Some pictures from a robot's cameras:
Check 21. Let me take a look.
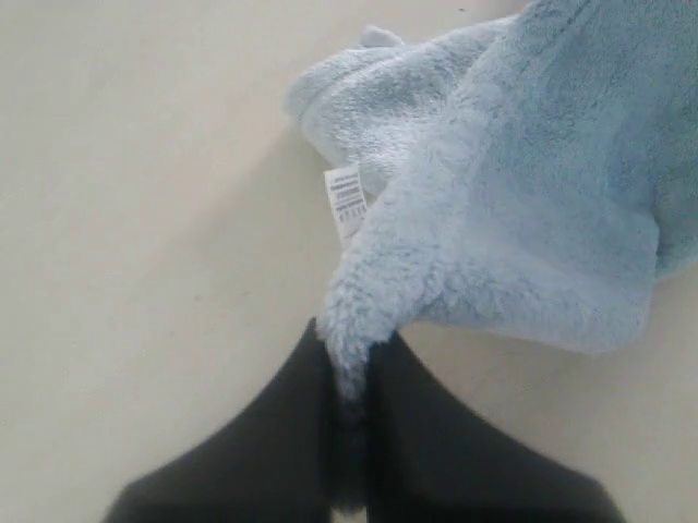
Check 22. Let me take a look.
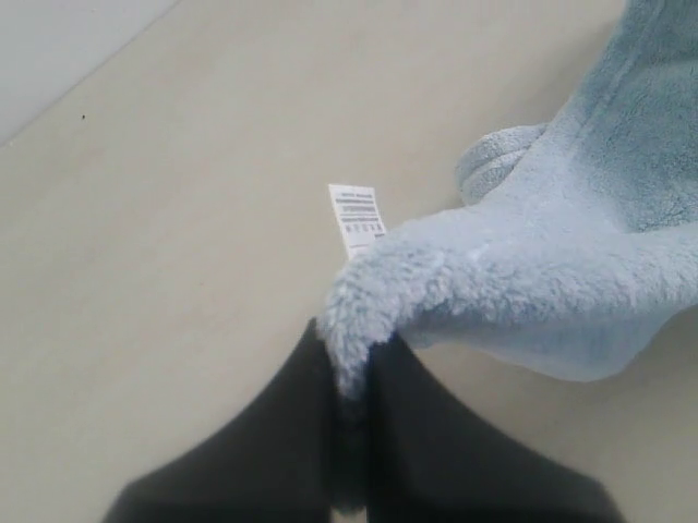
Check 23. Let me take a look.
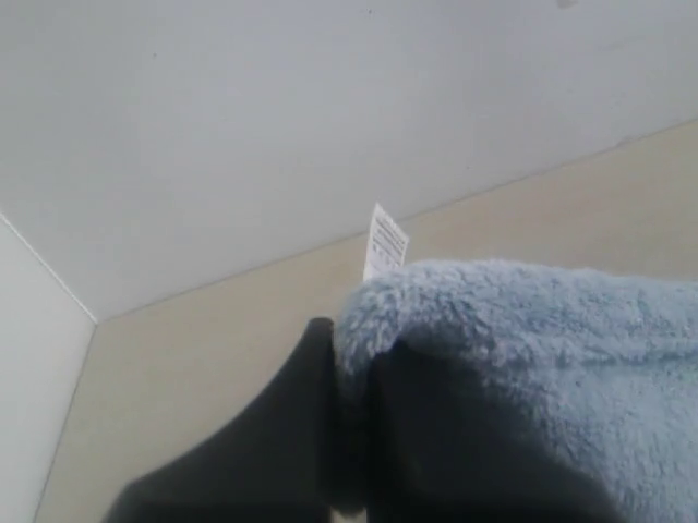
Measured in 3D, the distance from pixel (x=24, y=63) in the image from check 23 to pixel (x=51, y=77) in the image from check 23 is 1 inch.
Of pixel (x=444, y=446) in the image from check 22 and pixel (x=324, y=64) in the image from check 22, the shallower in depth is pixel (x=444, y=446) in the image from check 22.
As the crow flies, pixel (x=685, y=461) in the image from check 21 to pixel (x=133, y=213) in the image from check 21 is 13 inches.
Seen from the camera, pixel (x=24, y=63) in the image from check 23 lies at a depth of 23 inches.
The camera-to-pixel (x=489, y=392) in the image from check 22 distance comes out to 12 inches.
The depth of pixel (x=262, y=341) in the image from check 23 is 27 inches.
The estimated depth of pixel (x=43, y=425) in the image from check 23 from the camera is 27 inches.
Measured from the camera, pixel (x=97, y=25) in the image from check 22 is 20 inches away.
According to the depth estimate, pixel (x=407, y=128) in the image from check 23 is 26 inches from the camera.
